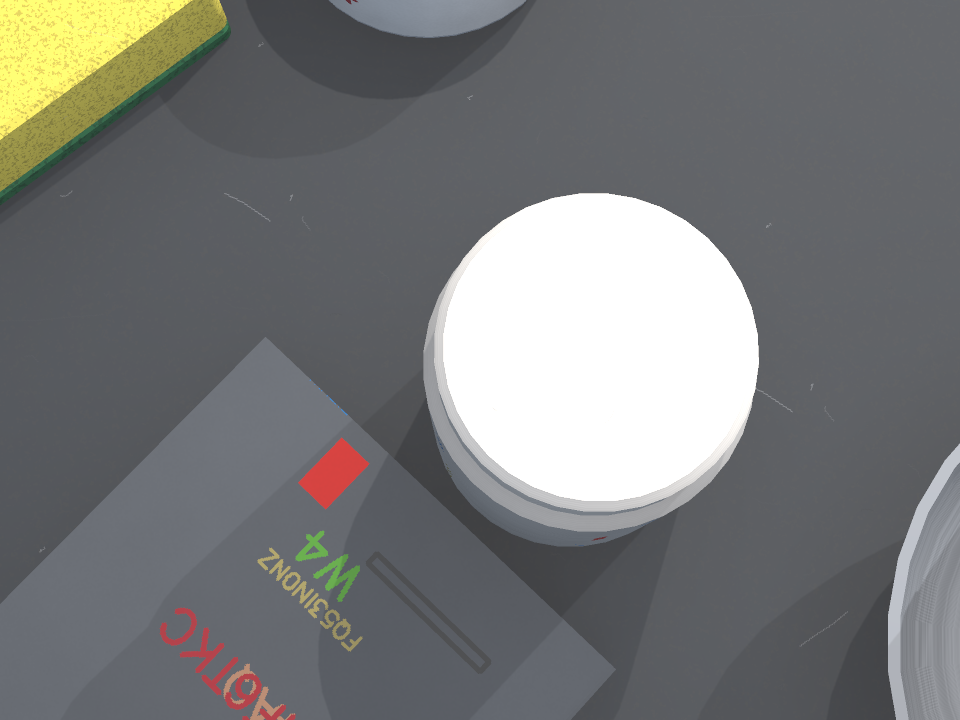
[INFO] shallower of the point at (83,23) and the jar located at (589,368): The jar located at (589,368).
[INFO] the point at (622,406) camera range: 275 mm.
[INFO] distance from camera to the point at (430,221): 382 mm.
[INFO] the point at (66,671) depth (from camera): 340 mm.
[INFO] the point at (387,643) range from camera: 342 mm.
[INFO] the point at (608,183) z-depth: 384 mm.
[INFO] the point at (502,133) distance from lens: 387 mm.
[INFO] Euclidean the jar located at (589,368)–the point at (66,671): 165 mm.
